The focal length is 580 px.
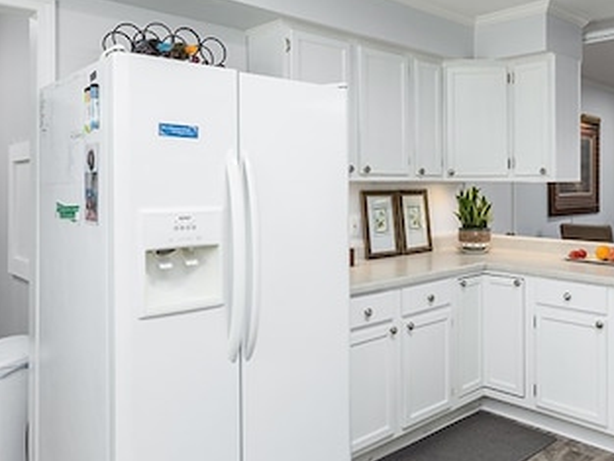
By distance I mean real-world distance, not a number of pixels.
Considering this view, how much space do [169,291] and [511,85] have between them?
265 centimetres

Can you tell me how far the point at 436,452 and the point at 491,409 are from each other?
2.00 feet

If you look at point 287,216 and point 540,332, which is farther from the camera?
point 540,332

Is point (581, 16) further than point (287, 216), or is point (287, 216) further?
point (581, 16)

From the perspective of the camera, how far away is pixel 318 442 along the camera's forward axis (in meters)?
2.27

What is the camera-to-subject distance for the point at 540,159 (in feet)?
11.3

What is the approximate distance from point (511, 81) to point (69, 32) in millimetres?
2516

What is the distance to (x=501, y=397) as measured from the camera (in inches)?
128

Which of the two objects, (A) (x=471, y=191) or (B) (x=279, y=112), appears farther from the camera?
(A) (x=471, y=191)

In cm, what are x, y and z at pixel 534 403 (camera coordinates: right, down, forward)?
(124, 93, 308)

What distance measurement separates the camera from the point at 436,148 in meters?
3.56

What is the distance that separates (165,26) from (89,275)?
1356 millimetres

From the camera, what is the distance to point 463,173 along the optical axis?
11.9 ft

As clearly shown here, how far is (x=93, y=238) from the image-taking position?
75.9 inches

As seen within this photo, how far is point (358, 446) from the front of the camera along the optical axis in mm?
2715

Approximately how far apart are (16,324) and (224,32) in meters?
1.99

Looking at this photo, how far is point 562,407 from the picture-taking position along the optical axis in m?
2.95

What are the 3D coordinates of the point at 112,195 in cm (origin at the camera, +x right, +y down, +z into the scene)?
(-55, -11, 179)

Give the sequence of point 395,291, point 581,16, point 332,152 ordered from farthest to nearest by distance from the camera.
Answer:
1. point 581,16
2. point 395,291
3. point 332,152

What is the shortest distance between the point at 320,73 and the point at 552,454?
224cm

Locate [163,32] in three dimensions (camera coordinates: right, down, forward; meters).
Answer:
(-0.65, -0.93, 2.79)

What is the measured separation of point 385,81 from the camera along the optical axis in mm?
3261

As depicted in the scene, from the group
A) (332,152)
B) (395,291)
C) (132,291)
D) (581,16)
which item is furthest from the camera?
(581,16)
